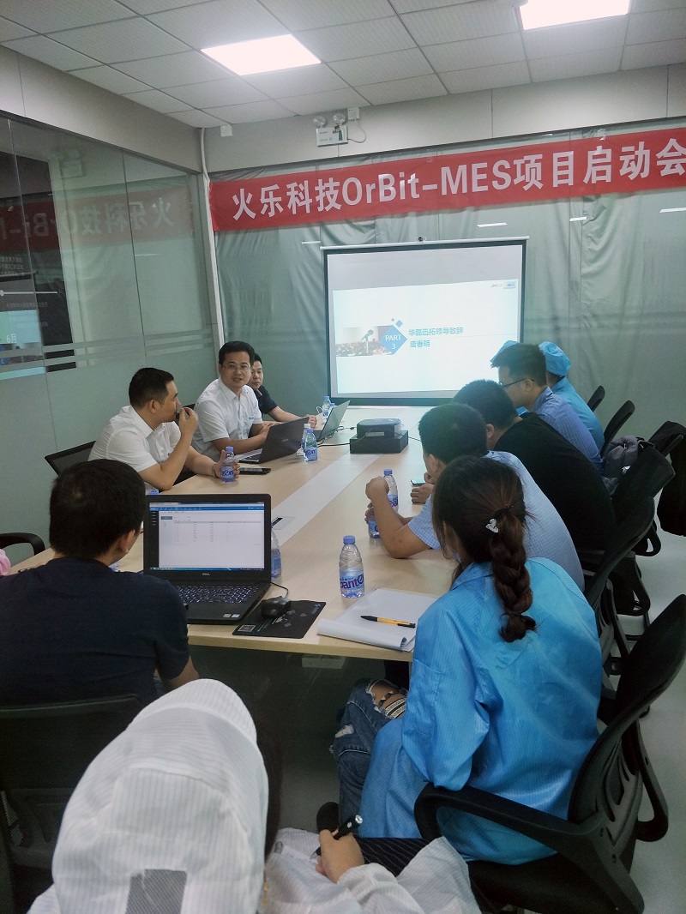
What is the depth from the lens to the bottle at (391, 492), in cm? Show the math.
Opposite edges: (387, 468), (396, 511)
Physical size parallel to the image plane ~ 15.1 cm
Size in pixels = sqrt((396 - 387)**2 + (511 - 468)**2) = 44 px
Focal length ~ 630 px
Depth = focal length * physical size / size in pixels = 630 * 15.1 / 44 = 216.2 cm
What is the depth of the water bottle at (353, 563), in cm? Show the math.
Opposite edges: (348, 535), (353, 599)
Physical size parallel to the image plane ~ 16.4 cm
Size in pixels = sqrt((353 - 348)**2 + (599 - 535)**2) = 64 px
Depth = focal length * physical size / size in pixels = 630 * 16.4 / 64 = 161.4 cm
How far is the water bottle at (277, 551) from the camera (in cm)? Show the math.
Opposite edges: (272, 529), (272, 580)
Physical size parallel to the image plane ~ 14.0 cm
Size in pixels = 580 - 529 = 51 px
Depth = focal length * physical size / size in pixels = 630 * 14.0 / 51 = 172.9 cm
